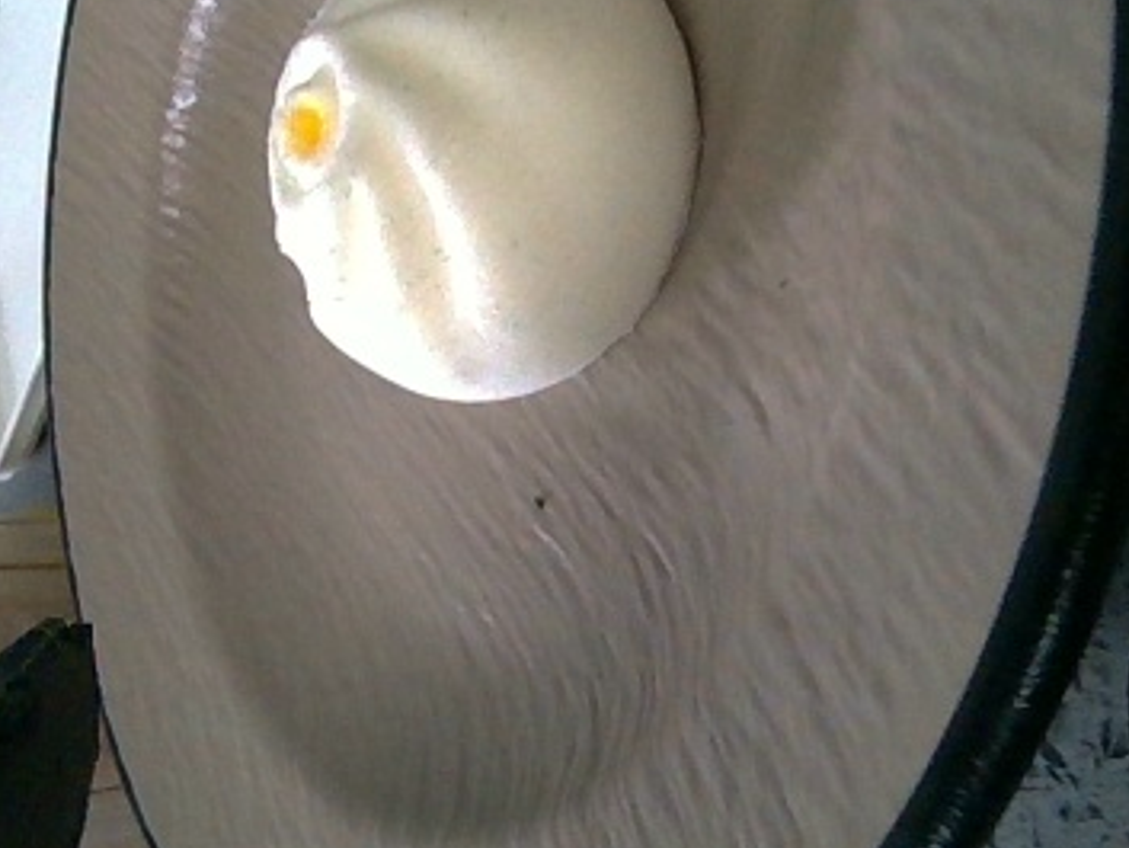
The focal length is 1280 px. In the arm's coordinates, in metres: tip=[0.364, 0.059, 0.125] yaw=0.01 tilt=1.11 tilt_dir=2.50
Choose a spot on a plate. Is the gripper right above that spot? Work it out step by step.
Plate: pixel (797, 555)
Where the gripper would land: (756, 642)
Offset right in the image ≈ 0.003 m
Offset up in the image ≈ 0.008 m
Image right, in the arm's axes = (cos(yaw), sin(yaw)) = (cos(0.01), sin(0.01)) = (1.000, 0.010)
Image up, in the arm's axes = (-sin(yaw), cos(yaw)) = (-0.010, 1.000)
Move = offset right × image right + offset up × image up = 0.003 × (1.000, 0.010) + 0.008 × (-0.010, 1.000) = (0.003, 0.008) m
New position = tip + move = (0.364, 0.059) + (0.003, 0.008) = (0.367, 0.067) m
Distance to move = √(0.003² + 0.008²) = 0.009 m
Lined up (within 0.02 m)? 0.009 < 0.02, so yes
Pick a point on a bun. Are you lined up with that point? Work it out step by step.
Bun: pixel (484, 158)
Where the gripper would land: (756, 642)
Offset right in the image ≈ -0.029 m
Offset up in the image ≈ 0.046 m
Image right, in the arm's axes = (cos(yaw), sin(yaw)) = (cos(0.01), sin(0.01)) = (1.000, 0.010)
Image up, in the arm's axes = (-sin(yaw), cos(yaw)) = (-0.010, 1.000)
Move = offset right × image right + offset up × image up = -0.029 × (1.000, 0.010) + 0.046 × (-0.010, 1.000) = (-0.029, 0.046) m
New position = tip + move = (0.364, 0.059) + (-0.029, 0.046) = (0.335, 0.105) m
Distance to move = √((-0.029)² + 0.046²) = 0.054 m
Lined up (within 0.02 m)? 0.054 ≥ 0.02, so no
